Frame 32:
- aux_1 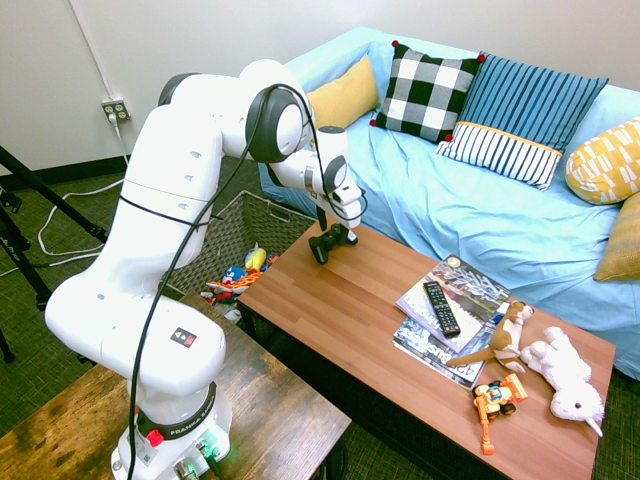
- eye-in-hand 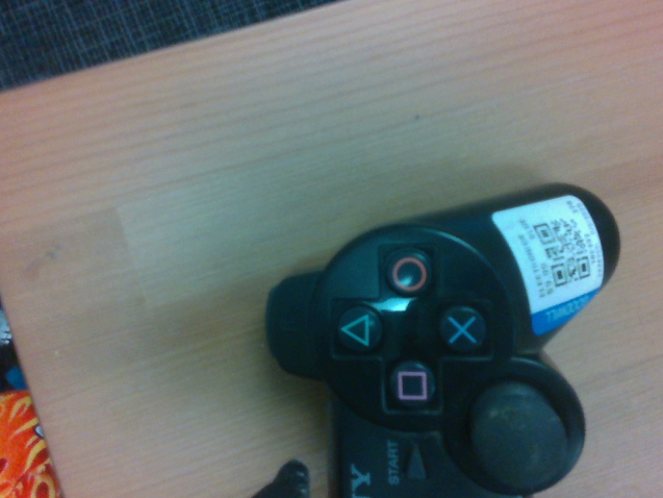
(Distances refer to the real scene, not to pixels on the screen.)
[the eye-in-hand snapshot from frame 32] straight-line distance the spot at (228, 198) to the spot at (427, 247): 5.9 cm
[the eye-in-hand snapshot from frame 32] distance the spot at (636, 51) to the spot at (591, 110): 2.0 cm
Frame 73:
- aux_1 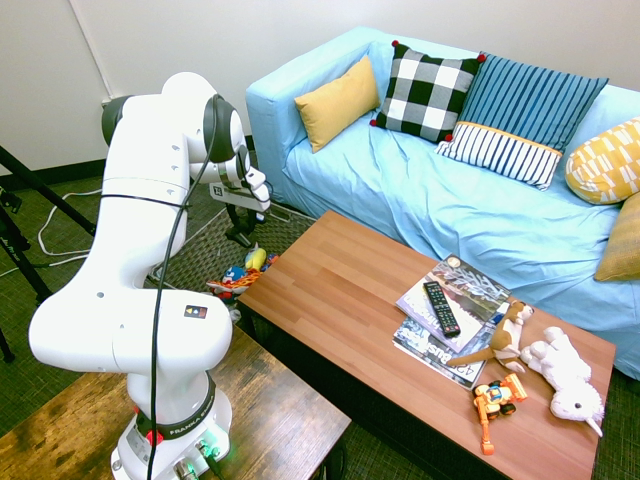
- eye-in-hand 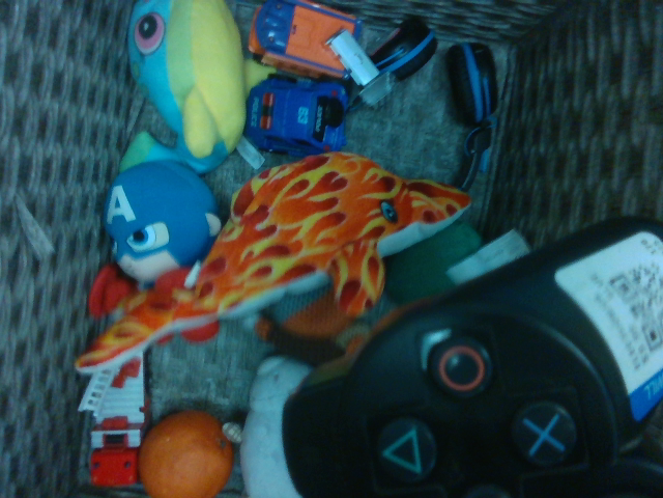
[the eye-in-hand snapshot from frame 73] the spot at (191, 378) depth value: 42.2 cm
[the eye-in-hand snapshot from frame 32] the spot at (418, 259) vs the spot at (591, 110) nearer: the spot at (418, 259)
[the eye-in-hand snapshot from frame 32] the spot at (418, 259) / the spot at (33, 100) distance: 10.4 cm
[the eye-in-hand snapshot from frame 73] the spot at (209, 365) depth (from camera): 42.1 cm
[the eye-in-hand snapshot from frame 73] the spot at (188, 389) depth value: 42.3 cm
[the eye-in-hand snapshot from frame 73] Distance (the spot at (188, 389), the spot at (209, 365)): 2.2 cm
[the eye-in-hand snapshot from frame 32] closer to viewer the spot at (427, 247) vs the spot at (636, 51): the spot at (427, 247)
